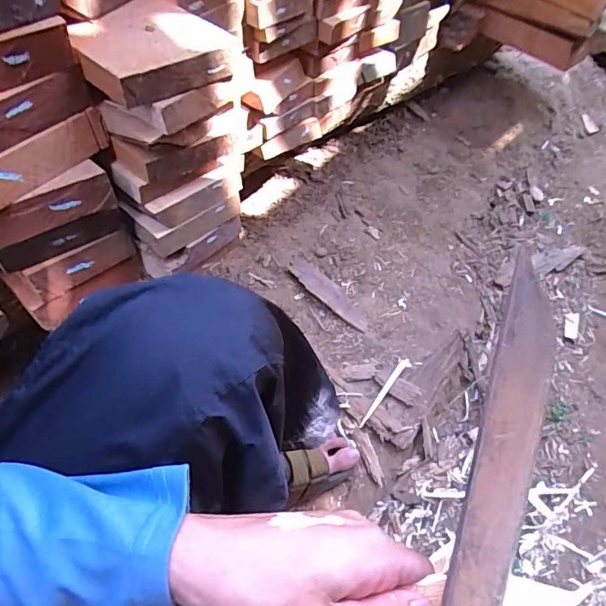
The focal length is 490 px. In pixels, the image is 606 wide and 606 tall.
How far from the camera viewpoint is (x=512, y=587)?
27.92 inches

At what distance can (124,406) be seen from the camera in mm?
277

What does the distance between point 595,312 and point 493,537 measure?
0.979m

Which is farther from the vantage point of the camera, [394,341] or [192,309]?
[394,341]

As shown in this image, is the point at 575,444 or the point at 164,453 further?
the point at 575,444

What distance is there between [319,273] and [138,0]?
0.552 m

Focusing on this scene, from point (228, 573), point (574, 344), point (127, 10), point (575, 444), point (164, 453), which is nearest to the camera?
point (228, 573)

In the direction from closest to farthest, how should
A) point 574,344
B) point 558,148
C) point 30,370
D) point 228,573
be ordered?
1. point 228,573
2. point 30,370
3. point 574,344
4. point 558,148

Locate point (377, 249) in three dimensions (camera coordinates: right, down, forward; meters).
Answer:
(0.158, -0.112, 1.014)

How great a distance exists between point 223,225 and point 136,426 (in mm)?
377

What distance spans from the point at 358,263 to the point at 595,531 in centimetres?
60.7

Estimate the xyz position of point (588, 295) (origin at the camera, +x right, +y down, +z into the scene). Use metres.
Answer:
(0.652, -0.017, 1.075)

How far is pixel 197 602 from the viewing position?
0.721ft

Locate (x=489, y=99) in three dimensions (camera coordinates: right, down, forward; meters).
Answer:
(0.522, -0.569, 1.323)

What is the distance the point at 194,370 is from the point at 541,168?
1.327 metres

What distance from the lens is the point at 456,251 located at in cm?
109.0

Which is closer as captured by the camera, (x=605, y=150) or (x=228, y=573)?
(x=228, y=573)

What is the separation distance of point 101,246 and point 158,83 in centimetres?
20.3

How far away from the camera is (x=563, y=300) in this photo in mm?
1050

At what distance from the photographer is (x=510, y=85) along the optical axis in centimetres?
137.8

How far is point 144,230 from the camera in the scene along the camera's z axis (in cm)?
56.3

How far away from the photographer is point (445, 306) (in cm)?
94.3

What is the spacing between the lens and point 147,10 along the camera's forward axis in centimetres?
48.9
